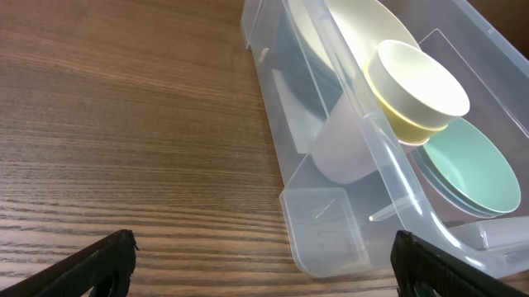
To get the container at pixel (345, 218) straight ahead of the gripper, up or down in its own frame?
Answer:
To aim directly at the container at pixel (345, 218), the end effector must shift, in its own frame, down.
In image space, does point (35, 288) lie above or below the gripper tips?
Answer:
Point (35, 288) appears below the gripper tips in the picture.
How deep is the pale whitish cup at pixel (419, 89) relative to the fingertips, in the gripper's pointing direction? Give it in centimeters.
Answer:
Roughly 10.7 cm ahead of the tips.
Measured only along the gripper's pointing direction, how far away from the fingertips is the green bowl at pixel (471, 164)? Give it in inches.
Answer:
7.3 in along the approach axis.
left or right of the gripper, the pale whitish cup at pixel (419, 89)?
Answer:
Right, judging by the image.
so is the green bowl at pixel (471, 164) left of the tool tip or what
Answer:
No
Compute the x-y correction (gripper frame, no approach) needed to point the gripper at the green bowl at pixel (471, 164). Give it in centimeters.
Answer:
In the end effector's frame, pointing the fingers straight at the green bowl at pixel (471, 164) calls for a shift of 22.7 cm to the right and 7.2 cm down.
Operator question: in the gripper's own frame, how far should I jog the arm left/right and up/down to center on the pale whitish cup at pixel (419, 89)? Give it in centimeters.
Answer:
You'd move 10.3 cm to the right and 3.0 cm up.
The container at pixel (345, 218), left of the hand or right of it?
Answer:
Easy: right.
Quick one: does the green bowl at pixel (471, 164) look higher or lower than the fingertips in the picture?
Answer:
The green bowl at pixel (471, 164) is higher in the picture.
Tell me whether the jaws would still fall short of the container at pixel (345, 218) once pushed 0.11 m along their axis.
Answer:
No
